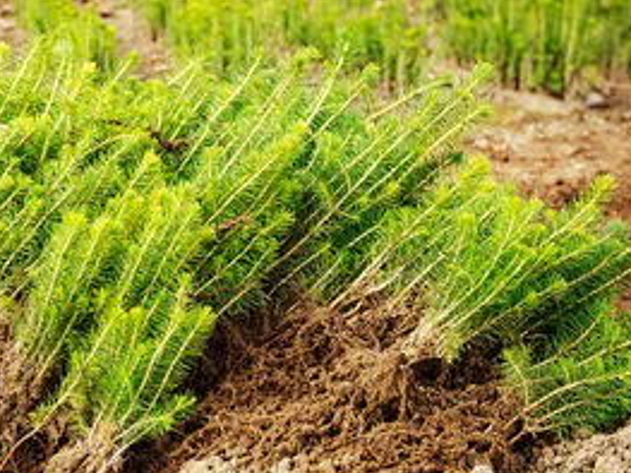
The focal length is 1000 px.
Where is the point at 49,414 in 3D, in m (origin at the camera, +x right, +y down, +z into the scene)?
(-0.54, 0.36, 1.98)

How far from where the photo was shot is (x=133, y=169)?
2.18 meters

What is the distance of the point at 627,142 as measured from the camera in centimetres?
440

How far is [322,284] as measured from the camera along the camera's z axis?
228 centimetres

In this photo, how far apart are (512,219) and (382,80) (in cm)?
223

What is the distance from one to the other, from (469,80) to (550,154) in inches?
73.8

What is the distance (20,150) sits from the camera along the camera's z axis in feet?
6.97

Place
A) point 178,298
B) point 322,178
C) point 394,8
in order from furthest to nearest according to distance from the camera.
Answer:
1. point 394,8
2. point 322,178
3. point 178,298

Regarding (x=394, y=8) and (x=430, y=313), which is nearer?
(x=430, y=313)

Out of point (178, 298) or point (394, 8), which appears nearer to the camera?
point (178, 298)

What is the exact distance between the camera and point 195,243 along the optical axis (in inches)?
74.4

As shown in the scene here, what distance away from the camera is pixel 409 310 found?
223 cm

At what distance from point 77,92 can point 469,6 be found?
282 cm

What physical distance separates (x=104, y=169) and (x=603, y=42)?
10.9ft

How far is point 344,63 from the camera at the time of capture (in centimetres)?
247

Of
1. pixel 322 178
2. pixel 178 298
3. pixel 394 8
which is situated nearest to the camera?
pixel 178 298

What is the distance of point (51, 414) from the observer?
2001 mm

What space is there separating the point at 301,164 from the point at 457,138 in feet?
1.23

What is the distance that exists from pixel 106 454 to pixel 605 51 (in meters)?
3.69

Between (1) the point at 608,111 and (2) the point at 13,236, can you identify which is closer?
(2) the point at 13,236

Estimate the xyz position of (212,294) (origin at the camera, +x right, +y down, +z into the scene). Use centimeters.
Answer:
(-22, 12, 211)

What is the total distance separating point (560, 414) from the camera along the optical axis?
213cm

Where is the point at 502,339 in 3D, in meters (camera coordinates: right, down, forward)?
(0.39, 0.22, 2.22)
